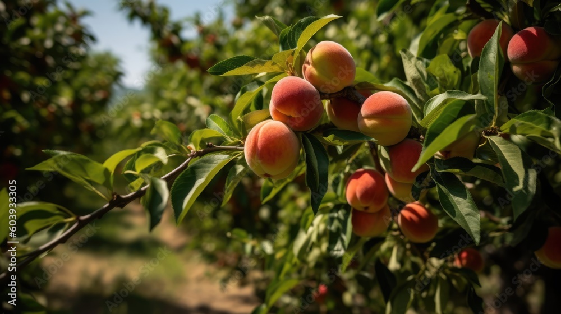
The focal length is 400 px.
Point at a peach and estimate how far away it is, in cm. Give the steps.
Location: (272, 149)
Edges: (263, 121), (281, 178)
Span in pixels = sqrt((281 - 263)**2 + (178 - 121)**2) = 60 px
Real span ~ 7.3 cm
Depth = focal length * real span / span in pixels = 400 * 7.3 / 60 = 48.7 cm
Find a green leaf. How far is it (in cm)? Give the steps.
Location: (491, 74)
Edges: (487, 120), (501, 21)
Span in pixels = sqrt((501 - 487)**2 + (120 - 21)**2) = 100 px
Real span ~ 11.6 cm
Depth = focal length * real span / span in pixels = 400 * 11.6 / 100 = 46.4 cm
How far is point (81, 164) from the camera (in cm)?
51.7
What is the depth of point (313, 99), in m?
0.50
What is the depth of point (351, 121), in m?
0.55
